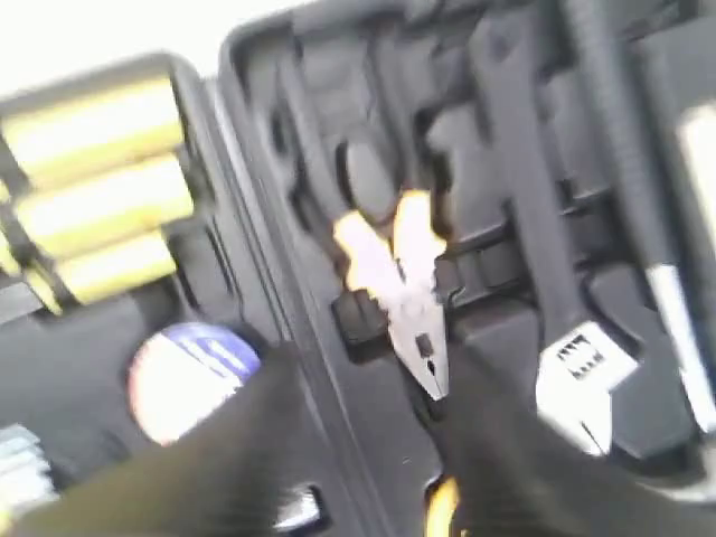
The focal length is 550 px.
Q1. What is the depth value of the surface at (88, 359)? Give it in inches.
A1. ~8.6 in

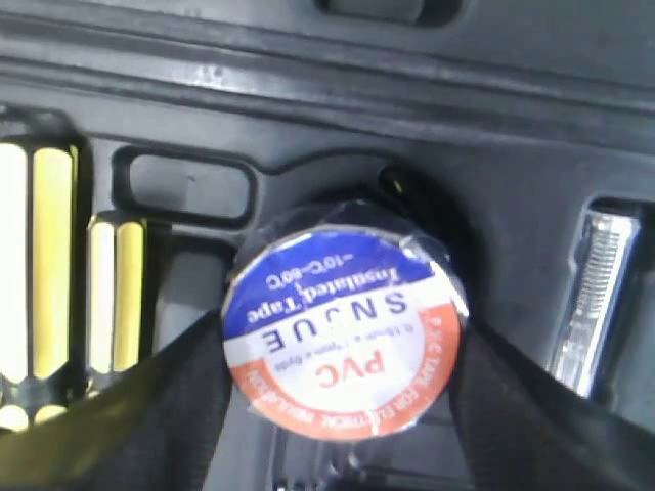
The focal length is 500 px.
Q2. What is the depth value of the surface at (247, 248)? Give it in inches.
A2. ~4.5 in

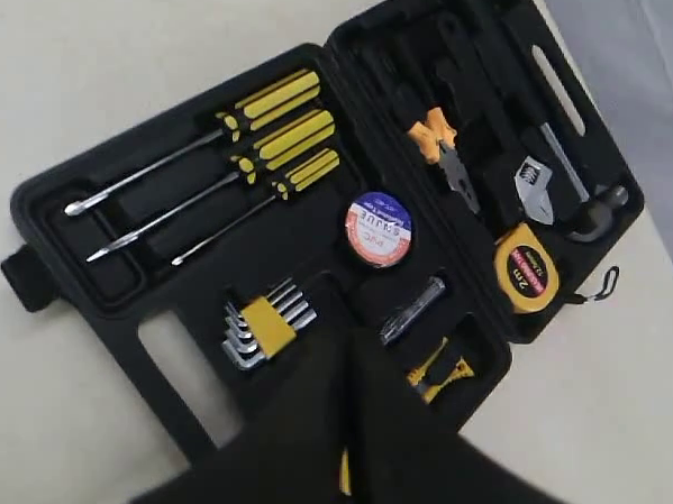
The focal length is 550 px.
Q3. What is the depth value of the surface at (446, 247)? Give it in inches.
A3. ~15.7 in

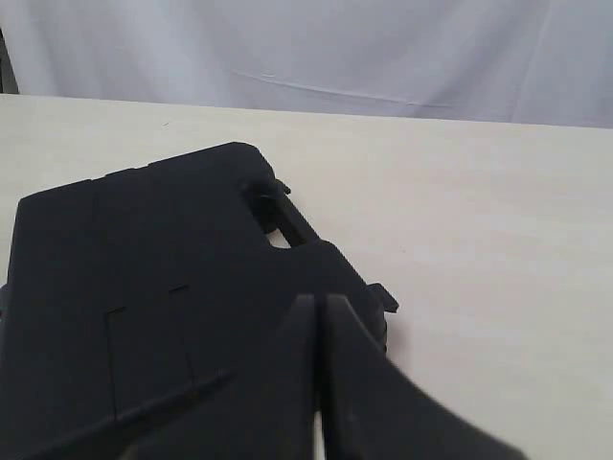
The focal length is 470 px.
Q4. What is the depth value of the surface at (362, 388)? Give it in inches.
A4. ~2.9 in

